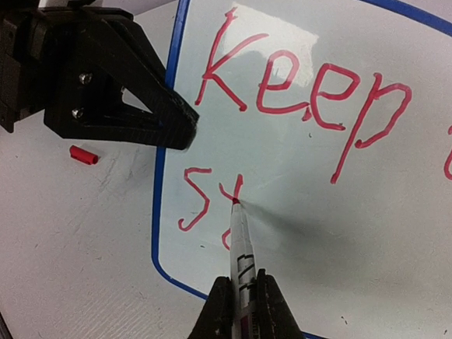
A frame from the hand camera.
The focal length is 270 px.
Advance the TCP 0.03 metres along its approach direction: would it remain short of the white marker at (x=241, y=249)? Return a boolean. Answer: False
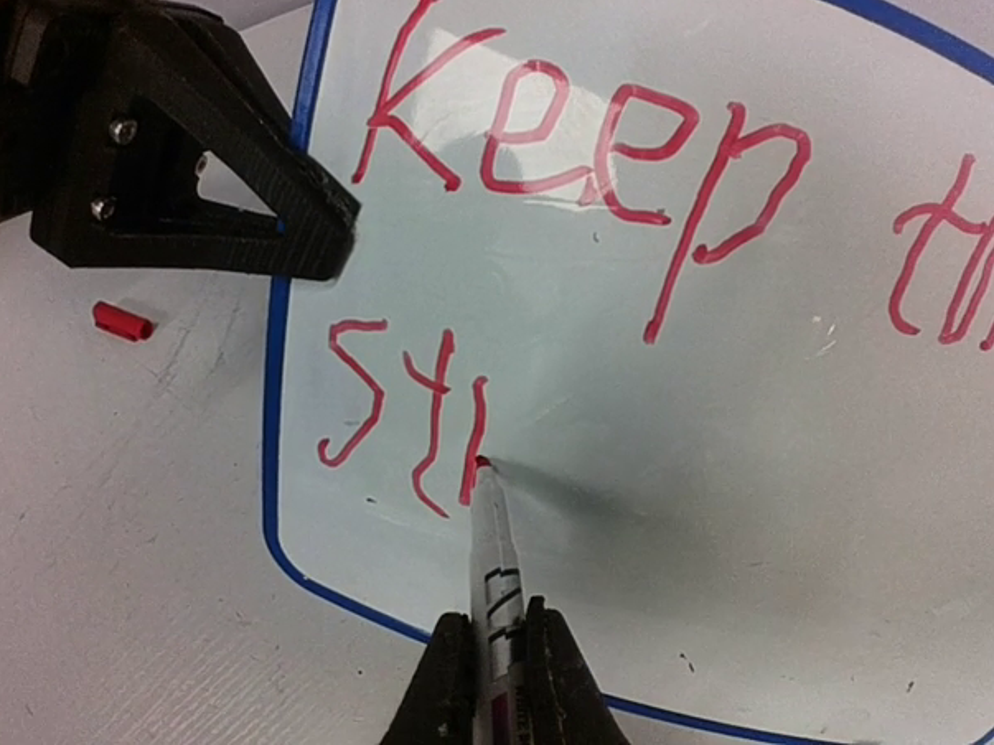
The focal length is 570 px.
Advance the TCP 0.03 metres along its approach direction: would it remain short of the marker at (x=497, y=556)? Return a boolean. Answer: False
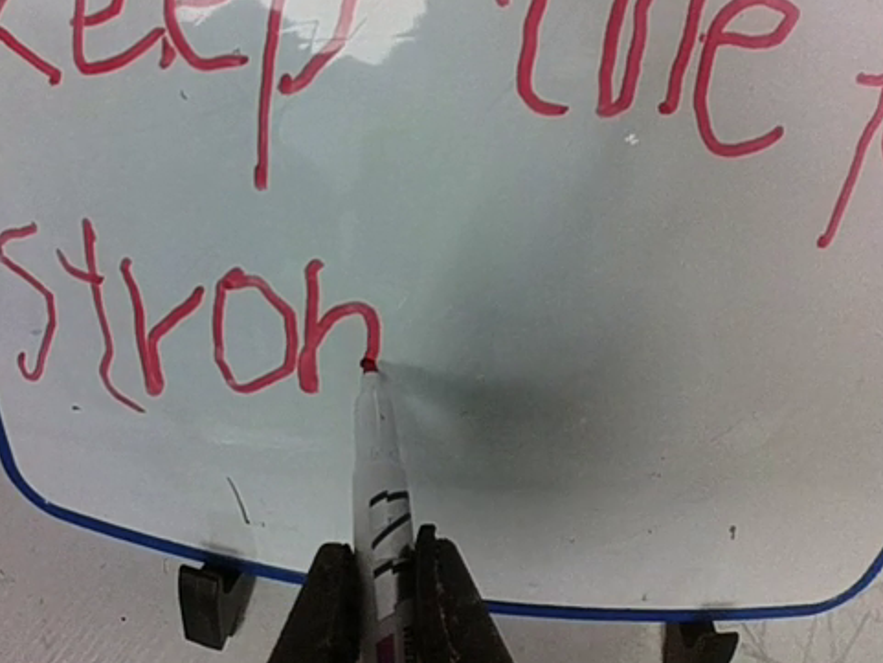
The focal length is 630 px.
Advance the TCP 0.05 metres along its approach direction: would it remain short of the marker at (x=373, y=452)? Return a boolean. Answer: False
